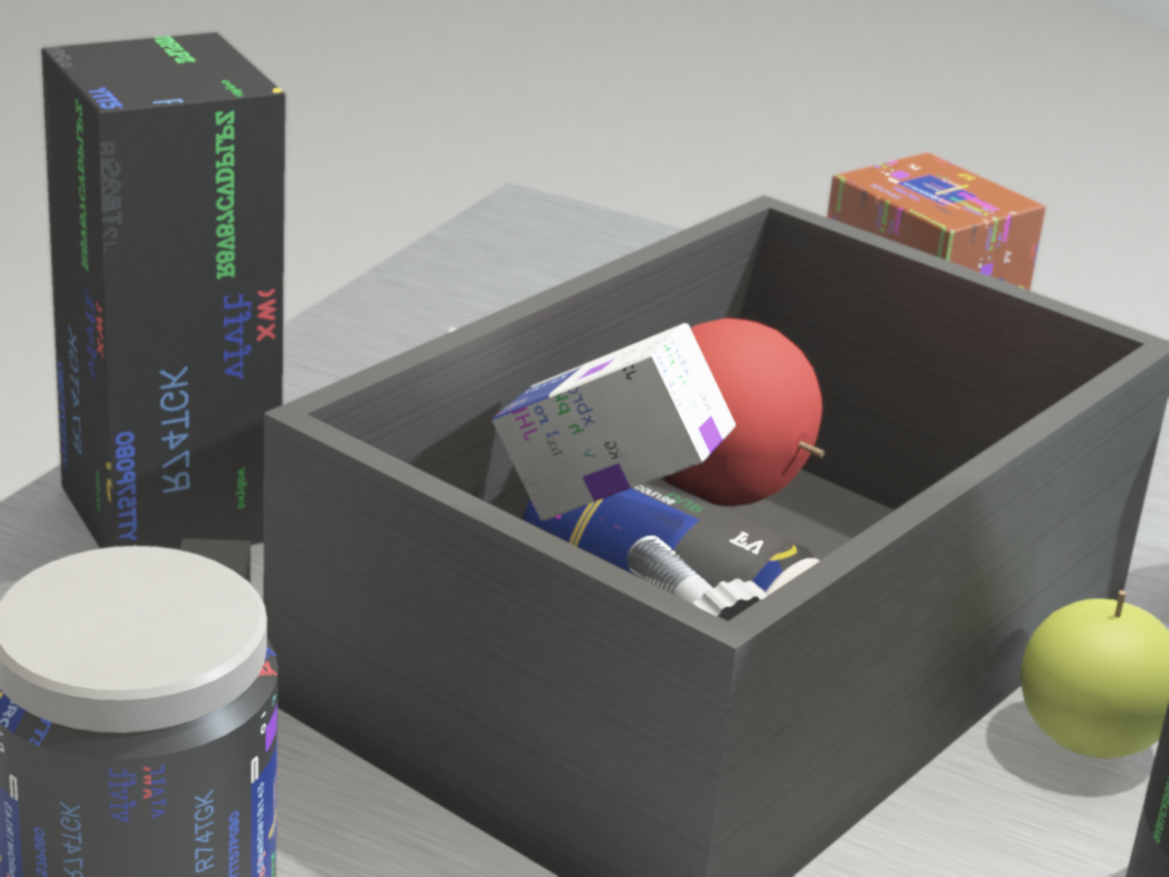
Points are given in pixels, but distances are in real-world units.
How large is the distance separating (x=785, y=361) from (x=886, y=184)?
19.8 cm

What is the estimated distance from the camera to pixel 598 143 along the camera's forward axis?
3.36m

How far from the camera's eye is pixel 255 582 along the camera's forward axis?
87.0 centimetres

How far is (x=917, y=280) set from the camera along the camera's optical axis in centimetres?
90.6

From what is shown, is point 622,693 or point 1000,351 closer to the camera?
point 622,693

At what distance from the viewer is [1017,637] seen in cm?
82.3

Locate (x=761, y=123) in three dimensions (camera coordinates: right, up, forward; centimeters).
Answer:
(28.5, 50.8, 349.3)

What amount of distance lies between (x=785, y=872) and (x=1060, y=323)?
0.27 metres

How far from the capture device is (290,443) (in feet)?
2.43

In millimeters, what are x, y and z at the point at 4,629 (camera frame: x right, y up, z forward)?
(-170, -56, 634)

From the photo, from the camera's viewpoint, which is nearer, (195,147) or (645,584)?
(645,584)

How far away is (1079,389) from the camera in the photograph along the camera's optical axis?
0.81m

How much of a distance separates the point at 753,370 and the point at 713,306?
11.5 cm

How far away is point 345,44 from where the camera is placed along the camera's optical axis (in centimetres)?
368.0

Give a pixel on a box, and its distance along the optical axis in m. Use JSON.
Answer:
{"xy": [615, 423], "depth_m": 0.777}

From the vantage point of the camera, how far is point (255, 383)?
2.816 ft

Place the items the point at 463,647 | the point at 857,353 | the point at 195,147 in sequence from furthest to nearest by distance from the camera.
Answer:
the point at 857,353 → the point at 195,147 → the point at 463,647

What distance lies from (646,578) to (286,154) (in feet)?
8.27
